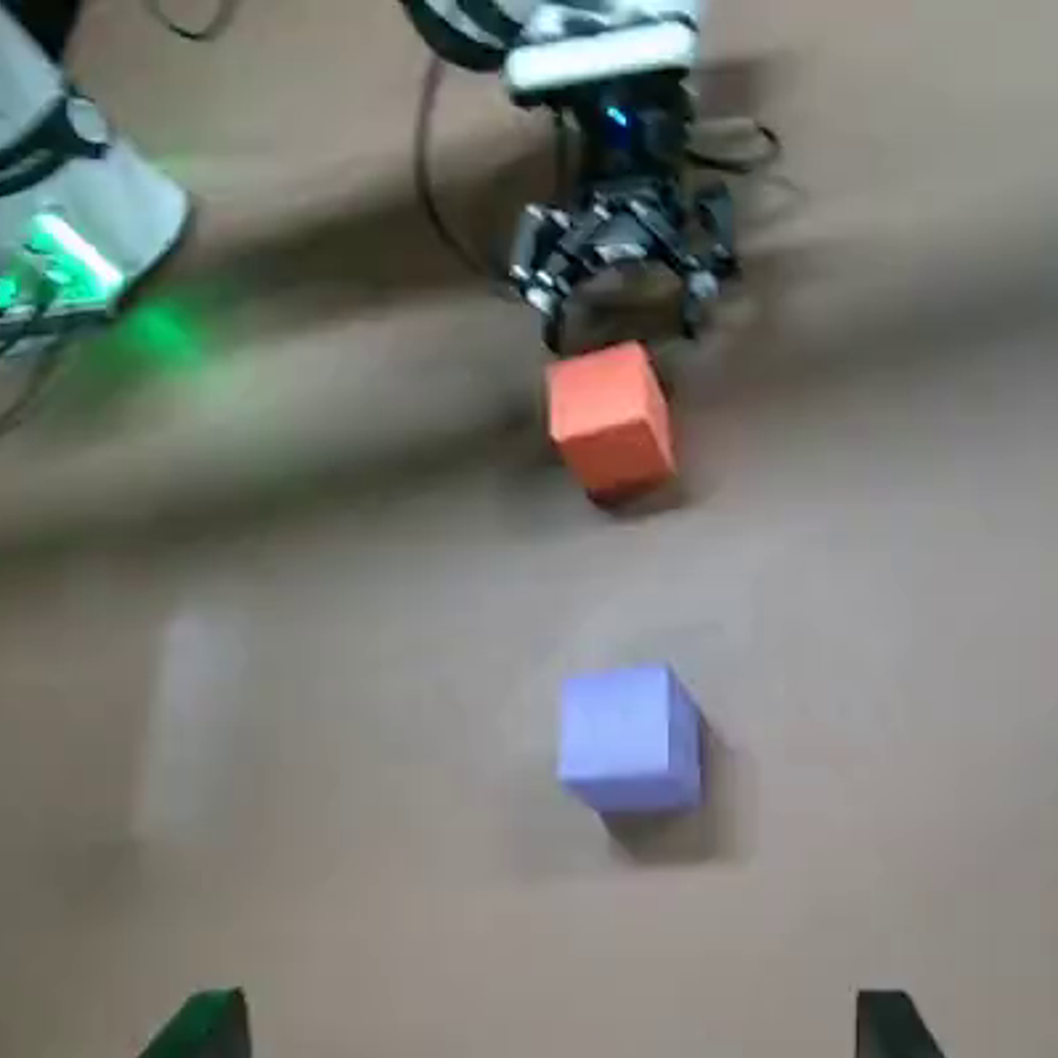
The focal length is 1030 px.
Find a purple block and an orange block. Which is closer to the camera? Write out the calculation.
Purple block: pixel (629, 717), depth ≈ 52.7 cm
Orange block: pixel (611, 436), depth ≈ 62.3 cm
Compare the depths: 52.7 < 62.3
Answer: purple block
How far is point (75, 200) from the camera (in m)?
0.880
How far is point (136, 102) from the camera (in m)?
1.122
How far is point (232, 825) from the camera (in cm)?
65.3
